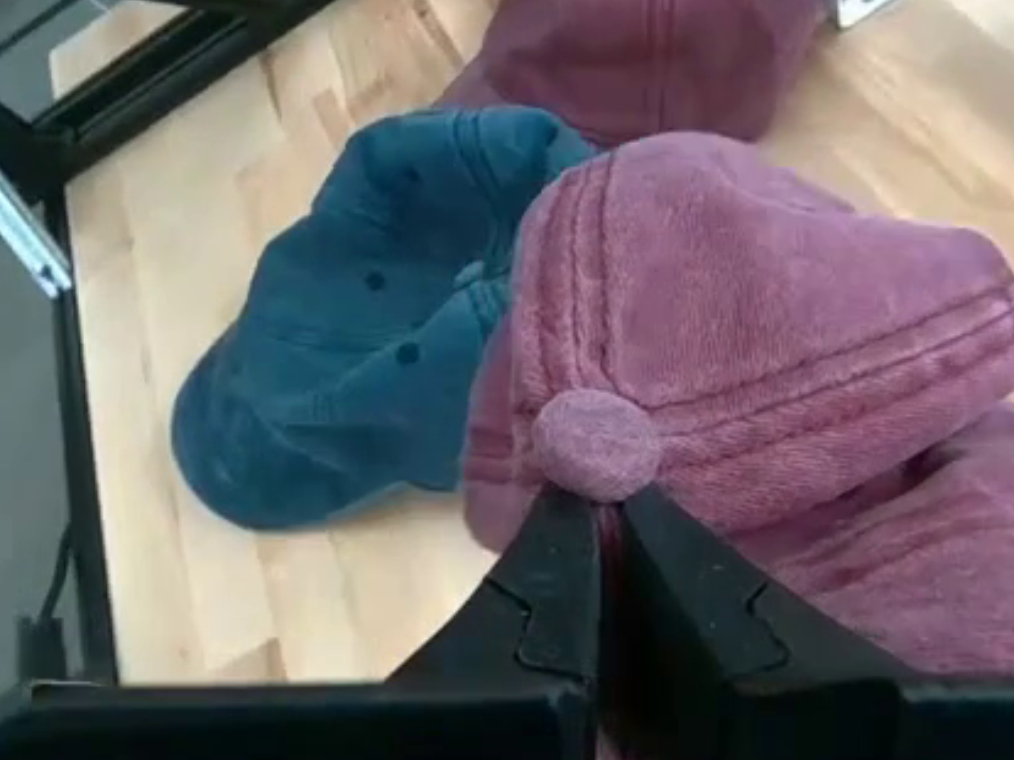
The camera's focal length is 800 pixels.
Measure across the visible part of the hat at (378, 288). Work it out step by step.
Real span ~ 22.0 cm
Edges: (280, 526), (451, 112)
Span in pixels = sqrt((451 - 280)**2 + (526 - 112)**2) = 448 px
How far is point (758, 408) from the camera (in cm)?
10.9
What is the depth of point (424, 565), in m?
0.375
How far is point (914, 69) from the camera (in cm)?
39.1
